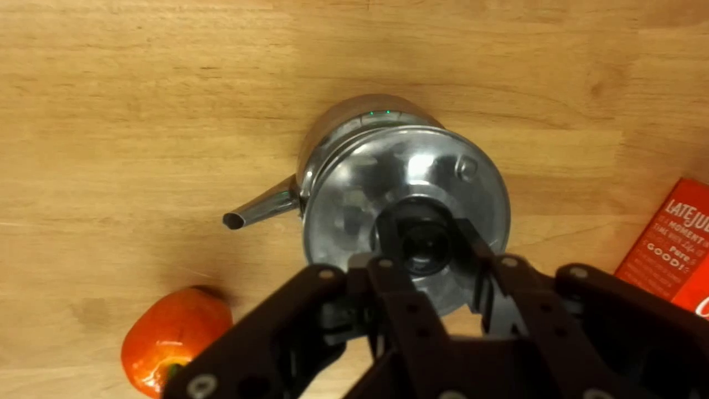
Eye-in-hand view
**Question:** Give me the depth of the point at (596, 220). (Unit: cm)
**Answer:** 36.8 centimetres.

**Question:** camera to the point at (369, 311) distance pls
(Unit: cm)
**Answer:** The point at (369, 311) sits about 11.7 centimetres away.

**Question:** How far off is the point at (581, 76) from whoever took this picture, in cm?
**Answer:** It's roughly 31.0 centimetres from the lens.

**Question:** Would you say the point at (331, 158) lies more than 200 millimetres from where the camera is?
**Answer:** no

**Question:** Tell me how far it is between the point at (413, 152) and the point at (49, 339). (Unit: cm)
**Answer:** Somewhere around 38.2 centimetres.

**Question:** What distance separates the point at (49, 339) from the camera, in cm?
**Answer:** I'd estimate 36.1 centimetres.

